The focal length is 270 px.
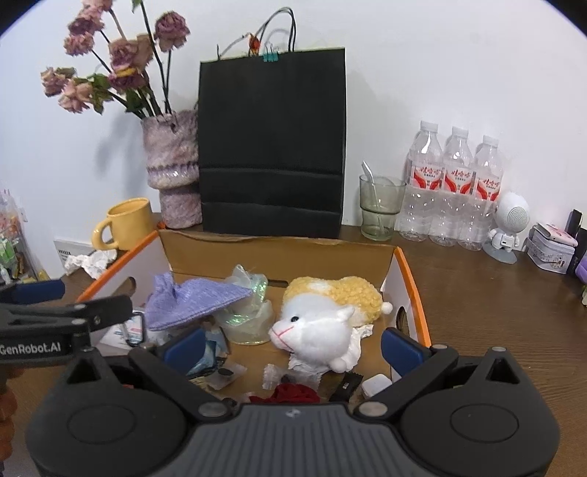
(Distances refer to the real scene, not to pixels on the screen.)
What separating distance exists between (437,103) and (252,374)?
0.52m

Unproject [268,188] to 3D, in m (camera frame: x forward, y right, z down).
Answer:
(0.442, -0.043, -0.127)

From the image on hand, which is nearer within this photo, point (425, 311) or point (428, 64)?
point (425, 311)

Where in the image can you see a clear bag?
[249,316]

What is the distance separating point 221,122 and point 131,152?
372mm

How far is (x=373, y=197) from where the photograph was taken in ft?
1.48

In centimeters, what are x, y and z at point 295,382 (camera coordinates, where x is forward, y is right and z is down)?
(21.5, 0.1, 9.9)

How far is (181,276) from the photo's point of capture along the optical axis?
0.38 metres

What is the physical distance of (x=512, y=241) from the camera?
41.8cm

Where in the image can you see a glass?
[379,206]

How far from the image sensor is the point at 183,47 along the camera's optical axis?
42.1 centimetres

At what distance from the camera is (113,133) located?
0.58 m

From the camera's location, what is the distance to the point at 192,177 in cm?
48.3

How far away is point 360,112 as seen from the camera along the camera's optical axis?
1.445 ft

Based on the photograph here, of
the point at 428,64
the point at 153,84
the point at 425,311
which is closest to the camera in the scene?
the point at 425,311

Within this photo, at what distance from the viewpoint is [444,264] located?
41.9 centimetres

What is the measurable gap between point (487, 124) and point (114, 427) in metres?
0.61

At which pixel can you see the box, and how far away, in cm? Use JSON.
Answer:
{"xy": [278, 253], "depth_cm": 34.3}

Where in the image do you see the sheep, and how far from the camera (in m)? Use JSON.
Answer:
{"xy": [319, 327], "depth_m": 0.199}

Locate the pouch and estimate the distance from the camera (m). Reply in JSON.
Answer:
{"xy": [194, 297], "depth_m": 0.231}

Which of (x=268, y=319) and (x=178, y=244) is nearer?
(x=268, y=319)

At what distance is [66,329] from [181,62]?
23.91 inches
